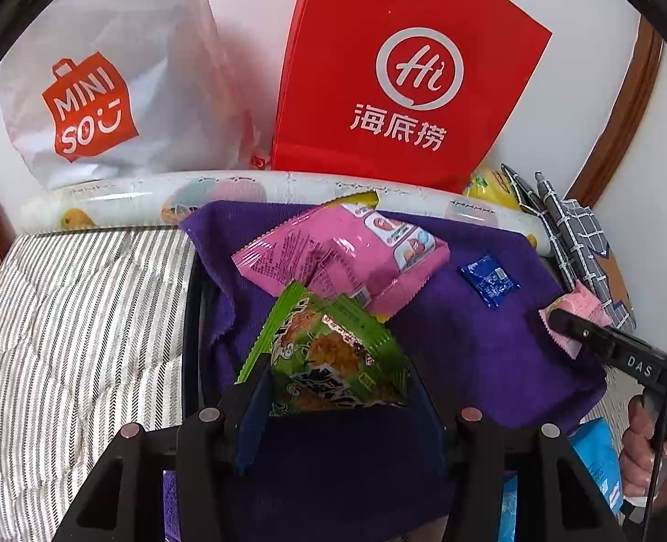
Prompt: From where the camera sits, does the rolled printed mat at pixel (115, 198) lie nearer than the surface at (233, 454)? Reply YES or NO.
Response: NO

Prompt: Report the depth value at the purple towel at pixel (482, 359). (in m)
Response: About 0.187 metres from the camera.

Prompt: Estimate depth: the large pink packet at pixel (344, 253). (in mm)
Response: The depth is 147 millimetres.

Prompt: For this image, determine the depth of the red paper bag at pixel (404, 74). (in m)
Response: 0.199 metres, roughly.

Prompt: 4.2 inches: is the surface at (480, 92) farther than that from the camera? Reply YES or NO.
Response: YES

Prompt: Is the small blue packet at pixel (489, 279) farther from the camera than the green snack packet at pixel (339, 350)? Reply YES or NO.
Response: YES

